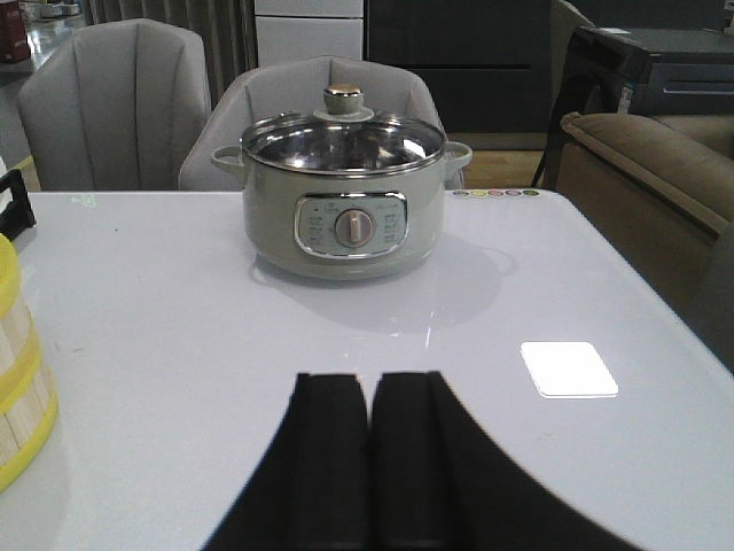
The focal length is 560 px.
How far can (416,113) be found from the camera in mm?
971

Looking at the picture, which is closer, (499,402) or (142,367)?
(499,402)

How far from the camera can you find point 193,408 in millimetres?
473

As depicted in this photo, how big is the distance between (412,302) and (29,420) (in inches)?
14.44

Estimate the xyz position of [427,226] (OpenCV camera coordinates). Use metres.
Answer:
(0.072, -0.040, 0.631)

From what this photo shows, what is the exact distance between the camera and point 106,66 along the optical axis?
1401mm

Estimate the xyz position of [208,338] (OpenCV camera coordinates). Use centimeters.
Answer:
(-15.3, 7.4, 55.7)

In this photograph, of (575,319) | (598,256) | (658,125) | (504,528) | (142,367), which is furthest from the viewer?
(658,125)

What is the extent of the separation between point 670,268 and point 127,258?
42.63 inches

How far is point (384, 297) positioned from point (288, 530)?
1.803 feet

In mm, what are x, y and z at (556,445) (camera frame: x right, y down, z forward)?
(149, 142, 439)

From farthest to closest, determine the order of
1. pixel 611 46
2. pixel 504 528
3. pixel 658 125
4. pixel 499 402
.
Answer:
pixel 611 46 → pixel 658 125 → pixel 499 402 → pixel 504 528

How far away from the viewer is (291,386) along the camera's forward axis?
19.60 inches

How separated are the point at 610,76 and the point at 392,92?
1.19 m

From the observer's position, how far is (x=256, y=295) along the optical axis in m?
0.62

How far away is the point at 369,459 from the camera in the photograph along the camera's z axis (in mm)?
96

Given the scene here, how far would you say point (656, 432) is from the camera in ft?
1.50

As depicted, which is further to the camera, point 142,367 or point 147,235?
point 147,235

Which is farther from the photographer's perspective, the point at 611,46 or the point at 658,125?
the point at 611,46

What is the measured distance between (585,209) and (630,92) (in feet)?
1.44

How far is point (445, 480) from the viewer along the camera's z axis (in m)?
0.09

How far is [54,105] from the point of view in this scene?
138.5cm

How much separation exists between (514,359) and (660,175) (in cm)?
95.6
